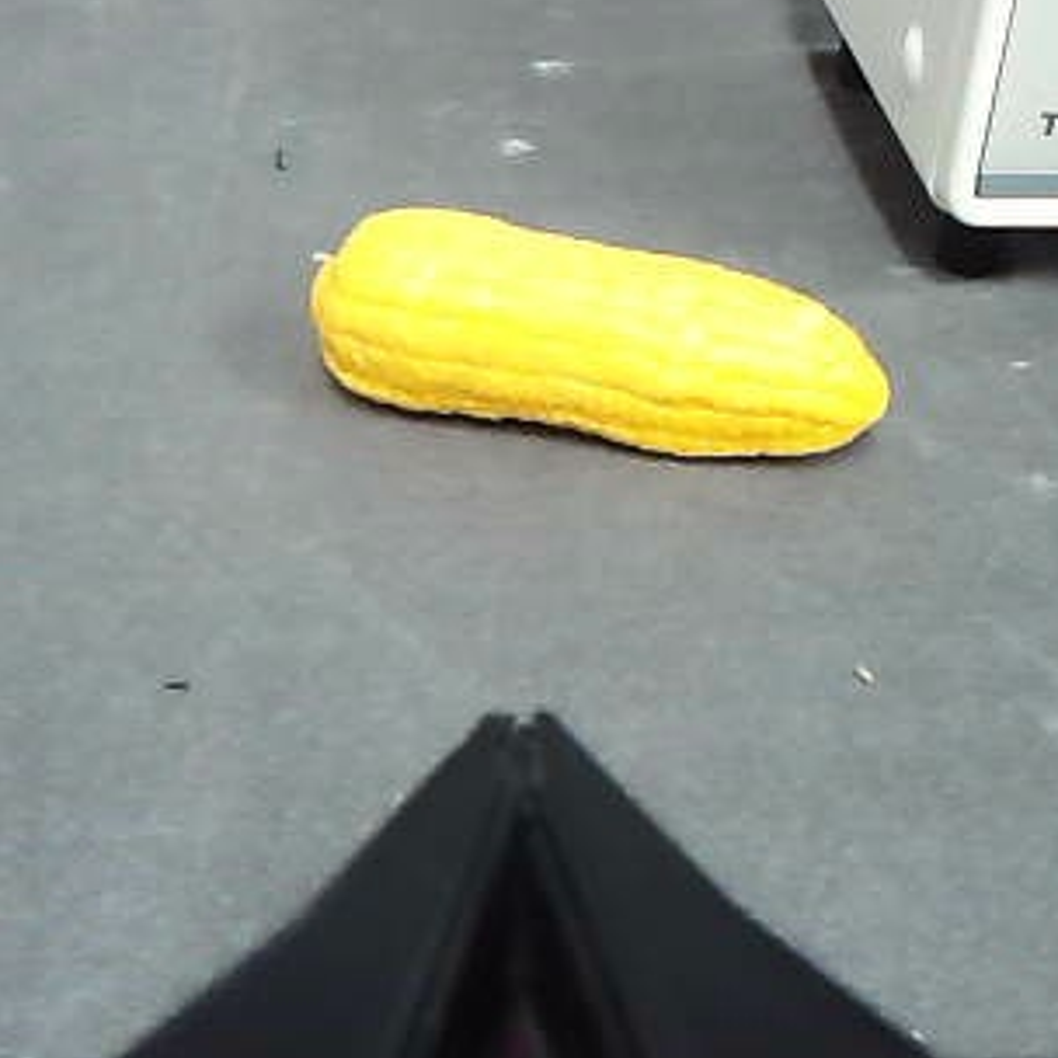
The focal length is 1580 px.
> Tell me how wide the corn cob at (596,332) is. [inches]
About 1.7 in.
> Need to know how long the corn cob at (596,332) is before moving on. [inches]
close to 5.4 in
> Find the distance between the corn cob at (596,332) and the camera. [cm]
It's about 35.2 cm away.
